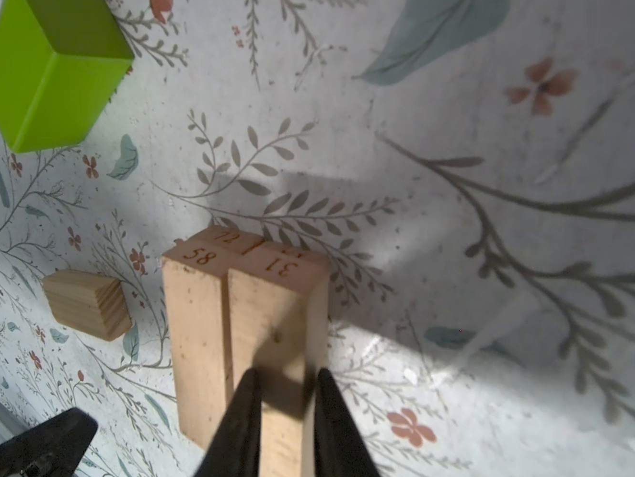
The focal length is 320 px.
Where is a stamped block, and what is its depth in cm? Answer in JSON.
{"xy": [198, 261], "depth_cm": 10.0}
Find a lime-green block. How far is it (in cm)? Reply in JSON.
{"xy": [61, 55], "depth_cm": 10.3}
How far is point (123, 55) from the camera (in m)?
0.121
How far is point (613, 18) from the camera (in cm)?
6.0
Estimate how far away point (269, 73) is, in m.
0.099
